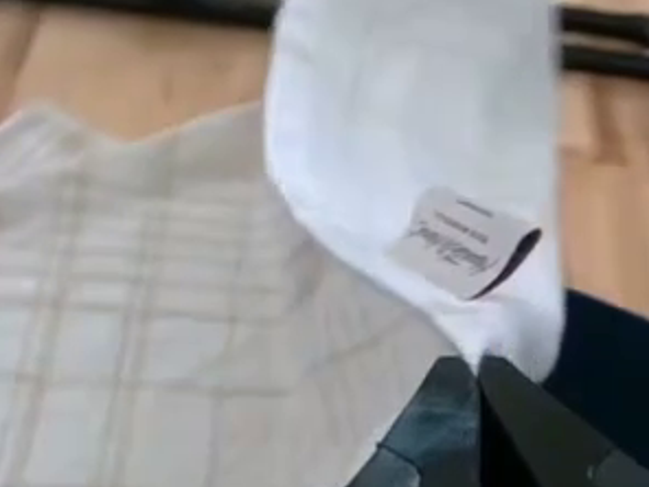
Question: What's the depth of the spot at pixel <101, 165> in this frame, in mm? No need to be exact.
Answer: 611 mm.

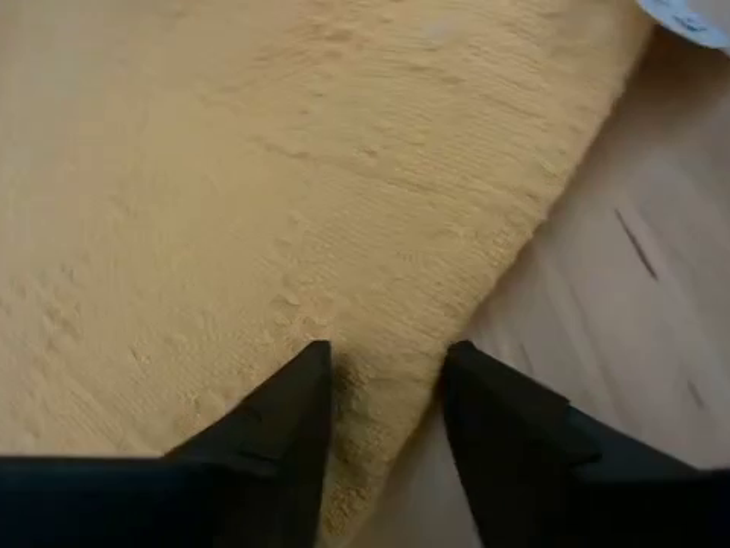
Question: What's the depth of the spot at pixel <528, 241> in this frame, in mm? No need to be exact.
Answer: 118 mm.

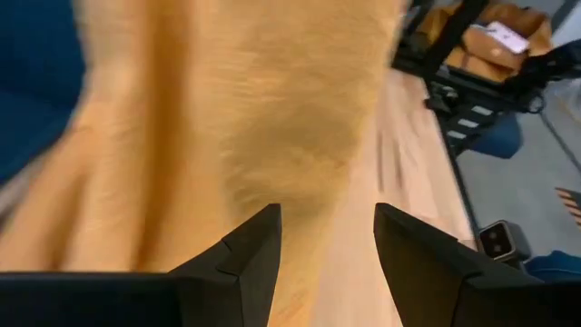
Question: What's the depth of the spot at pixel <408, 205> in this frame, in mm? No need to be exact.
Answer: 423 mm.

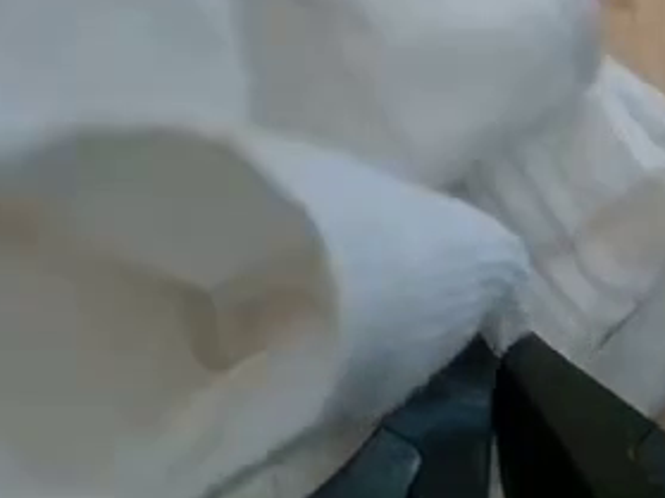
Question: What's the depth of the spot at pixel <401, 420> in this frame, in mm? No need to be exact.
Answer: 75 mm.

